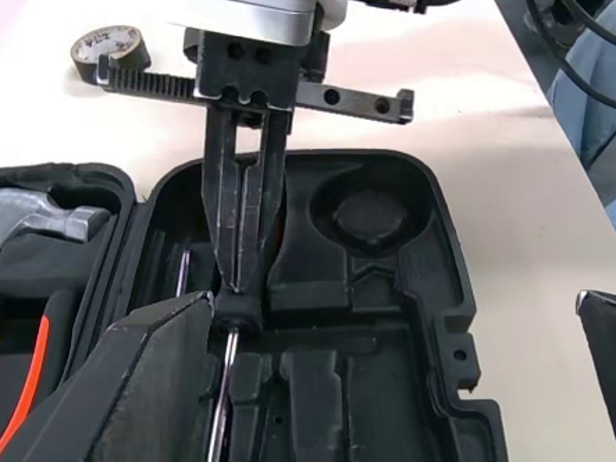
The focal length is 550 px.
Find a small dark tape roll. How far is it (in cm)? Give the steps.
Location: (123, 43)
Endpoints: (74, 63), (143, 42)
Size in pixels = √((143 − 74)² + (63 − 42)²) = 72 px
Physical size ≈ 5.0 cm
Depth = focal length × physical size / size in pixels = 550 × 5.0 / 72 = 38.2 cm
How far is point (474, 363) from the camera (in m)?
0.20
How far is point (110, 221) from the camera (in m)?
0.25
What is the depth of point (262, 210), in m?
0.21
